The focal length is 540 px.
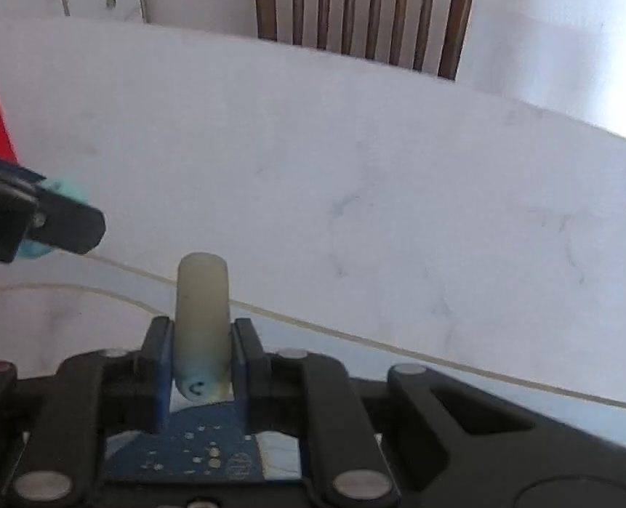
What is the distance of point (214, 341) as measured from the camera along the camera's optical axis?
130 millimetres

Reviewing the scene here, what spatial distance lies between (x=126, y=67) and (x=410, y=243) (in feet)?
1.040

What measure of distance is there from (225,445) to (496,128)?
33.2 cm

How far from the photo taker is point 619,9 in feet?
3.114

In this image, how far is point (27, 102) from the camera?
0.425m

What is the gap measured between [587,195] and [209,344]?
1.161ft

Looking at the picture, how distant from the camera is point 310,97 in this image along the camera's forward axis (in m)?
0.443

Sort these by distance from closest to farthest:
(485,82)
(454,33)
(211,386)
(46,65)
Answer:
(211,386) < (46,65) < (454,33) < (485,82)

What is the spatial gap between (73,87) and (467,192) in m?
0.352

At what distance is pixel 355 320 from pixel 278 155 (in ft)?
0.493

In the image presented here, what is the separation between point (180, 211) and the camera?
344mm

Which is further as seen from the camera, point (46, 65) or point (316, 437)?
point (46, 65)

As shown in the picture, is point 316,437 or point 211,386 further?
point 211,386

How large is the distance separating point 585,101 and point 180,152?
1.089 metres

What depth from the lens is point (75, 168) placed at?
14.46 inches

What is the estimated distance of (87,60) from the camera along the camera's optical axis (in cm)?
47.7

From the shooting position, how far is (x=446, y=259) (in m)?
0.330

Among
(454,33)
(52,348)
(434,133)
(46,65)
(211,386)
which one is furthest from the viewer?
(454,33)

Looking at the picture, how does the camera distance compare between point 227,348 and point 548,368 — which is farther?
point 548,368

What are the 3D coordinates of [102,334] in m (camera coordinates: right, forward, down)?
(-0.112, 0.274, 0.045)

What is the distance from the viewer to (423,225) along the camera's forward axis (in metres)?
0.349

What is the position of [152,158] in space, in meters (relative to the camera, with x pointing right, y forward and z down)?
(-0.117, 0.379, -0.070)

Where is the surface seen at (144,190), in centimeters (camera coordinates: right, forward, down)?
(-11.4, 35.3, -4.3)
